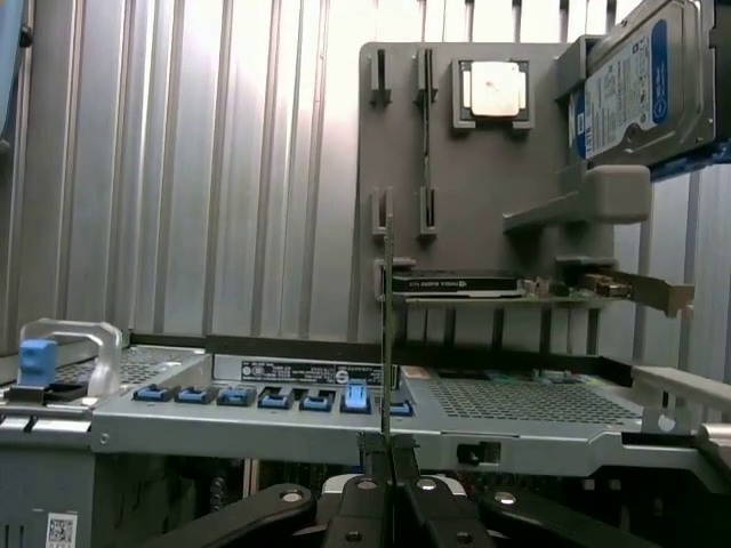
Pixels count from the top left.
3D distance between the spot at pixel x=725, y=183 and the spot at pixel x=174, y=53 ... 47.3 centimeters
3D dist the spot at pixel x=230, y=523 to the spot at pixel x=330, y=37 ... 37.7 centimeters
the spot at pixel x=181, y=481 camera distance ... 31.3 centimeters
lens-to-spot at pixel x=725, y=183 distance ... 37.6 centimeters
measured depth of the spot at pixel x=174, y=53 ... 36.4 centimeters
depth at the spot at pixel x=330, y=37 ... 36.8 centimeters
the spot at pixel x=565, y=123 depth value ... 36.2 centimeters
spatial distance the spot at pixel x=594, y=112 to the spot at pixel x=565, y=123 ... 4.7 centimeters
